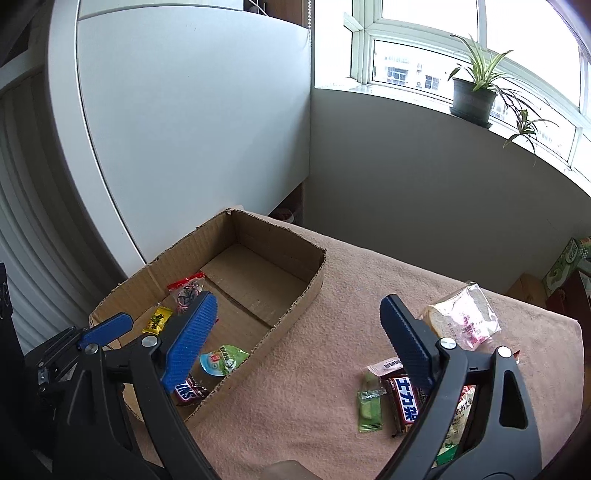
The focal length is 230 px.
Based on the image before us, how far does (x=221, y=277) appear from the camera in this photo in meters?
0.295

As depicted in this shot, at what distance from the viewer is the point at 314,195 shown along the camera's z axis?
841mm

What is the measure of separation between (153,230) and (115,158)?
0.433 ft

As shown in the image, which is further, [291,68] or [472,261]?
[472,261]

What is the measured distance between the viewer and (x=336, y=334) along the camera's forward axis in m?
0.238

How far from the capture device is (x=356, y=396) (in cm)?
18.3

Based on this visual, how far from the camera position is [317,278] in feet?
0.754

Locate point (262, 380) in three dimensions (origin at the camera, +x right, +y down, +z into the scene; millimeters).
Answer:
(-35, 150, 196)

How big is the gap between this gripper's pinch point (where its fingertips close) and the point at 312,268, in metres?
0.151

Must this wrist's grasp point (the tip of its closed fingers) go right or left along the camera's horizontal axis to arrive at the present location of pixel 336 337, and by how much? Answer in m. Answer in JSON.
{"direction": "right", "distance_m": 0.044}

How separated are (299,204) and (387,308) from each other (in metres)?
0.797

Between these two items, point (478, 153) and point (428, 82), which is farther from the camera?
point (428, 82)

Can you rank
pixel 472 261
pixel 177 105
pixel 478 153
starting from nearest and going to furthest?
pixel 177 105
pixel 478 153
pixel 472 261

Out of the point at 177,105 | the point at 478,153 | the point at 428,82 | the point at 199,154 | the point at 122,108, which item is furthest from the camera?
the point at 428,82

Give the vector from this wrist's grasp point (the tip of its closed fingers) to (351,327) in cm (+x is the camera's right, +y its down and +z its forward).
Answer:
(6.3, 7.3, 11.5)

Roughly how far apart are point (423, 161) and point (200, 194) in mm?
603

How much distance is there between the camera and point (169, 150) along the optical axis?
28.6 centimetres

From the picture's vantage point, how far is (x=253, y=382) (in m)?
0.194

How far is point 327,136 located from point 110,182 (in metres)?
0.628

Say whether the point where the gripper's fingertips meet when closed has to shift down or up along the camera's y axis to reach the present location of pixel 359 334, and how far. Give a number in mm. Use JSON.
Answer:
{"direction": "down", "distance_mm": 80}

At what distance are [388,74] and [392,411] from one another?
1.487 m

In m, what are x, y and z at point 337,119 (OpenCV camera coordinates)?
(0.125, -0.352, 0.634)

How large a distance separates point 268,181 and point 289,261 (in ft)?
1.099

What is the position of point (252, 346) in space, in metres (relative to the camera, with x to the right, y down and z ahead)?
(-0.048, 0.124, 0.224)

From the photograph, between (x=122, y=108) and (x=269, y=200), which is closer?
(x=122, y=108)

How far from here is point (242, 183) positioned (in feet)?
1.577

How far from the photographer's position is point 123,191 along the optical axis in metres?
0.235
